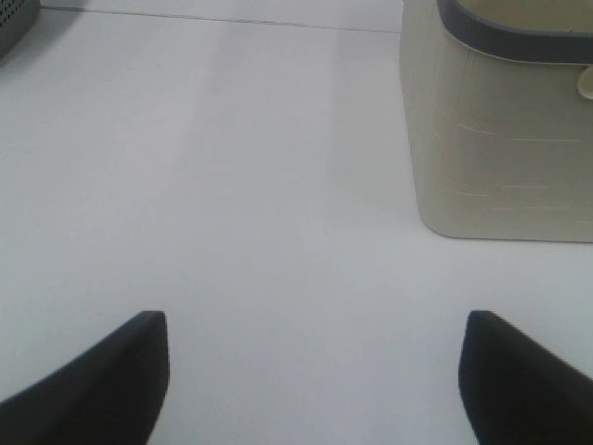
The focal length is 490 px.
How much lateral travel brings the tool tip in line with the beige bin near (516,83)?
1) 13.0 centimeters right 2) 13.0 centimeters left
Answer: 1) 13.0 centimeters right
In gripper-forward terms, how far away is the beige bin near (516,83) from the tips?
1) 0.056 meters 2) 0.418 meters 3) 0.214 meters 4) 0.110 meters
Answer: 3) 0.214 meters
